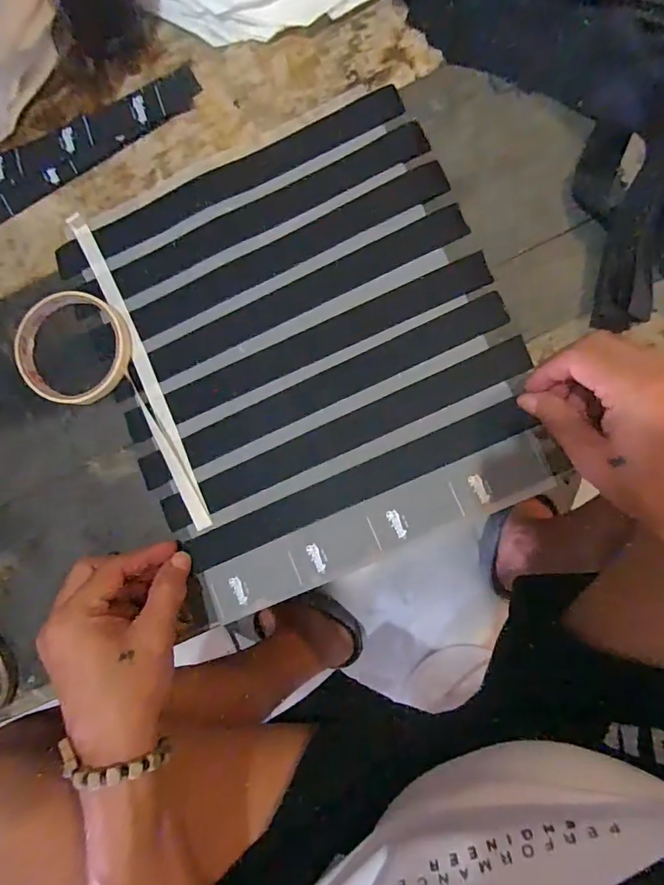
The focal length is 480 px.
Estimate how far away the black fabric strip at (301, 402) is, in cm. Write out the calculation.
Edges: (143, 476), (502, 305)
Physical size ≈ 29.6 cm
Apparent size = √((502 - 143)² + (476 - 305)²) = 398 px
Depth = focal length × physical size / apparent size = 480 × 29.6 / 398 = 35.7 cm
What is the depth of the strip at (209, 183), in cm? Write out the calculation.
Edges: (58, 266), (398, 95)
Physical size ≈ 29.4 cm
Apparent size = √((398 - 58)² + (266 - 95)²) = 381 px
Depth = focal length × physical size / apparent size = 480 × 29.4 / 381 = 37.0 cm
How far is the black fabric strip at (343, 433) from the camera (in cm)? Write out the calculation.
Edges: (206, 495), (527, 355)
Physical size ≈ 25.9 cm
Apparent size = √((527 - 206)² + (495 - 355)²) = 350 px
Depth = focal length × physical size / apparent size = 480 × 25.9 / 350 = 35.5 cm
